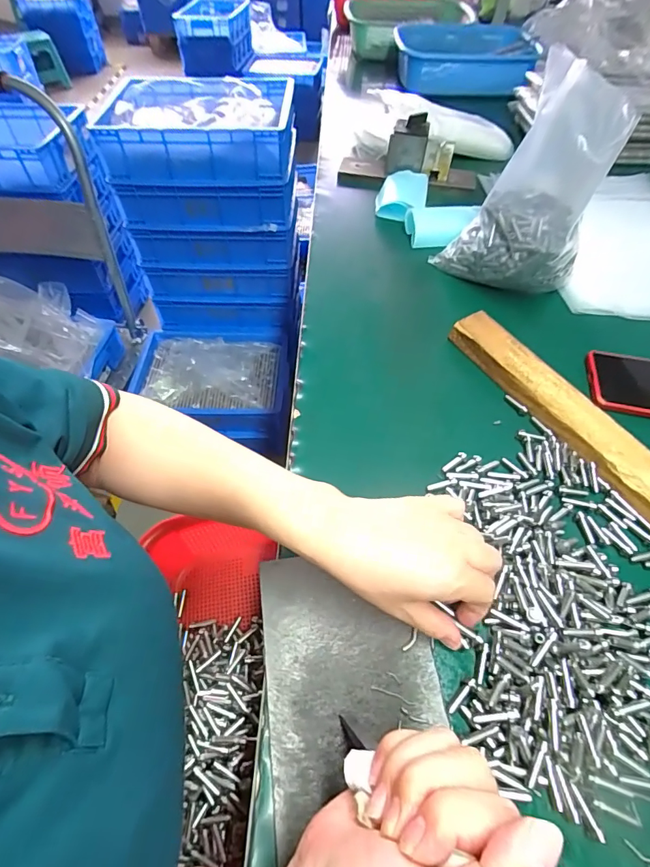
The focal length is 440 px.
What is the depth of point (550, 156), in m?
0.42
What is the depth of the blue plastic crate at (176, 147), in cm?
100.9
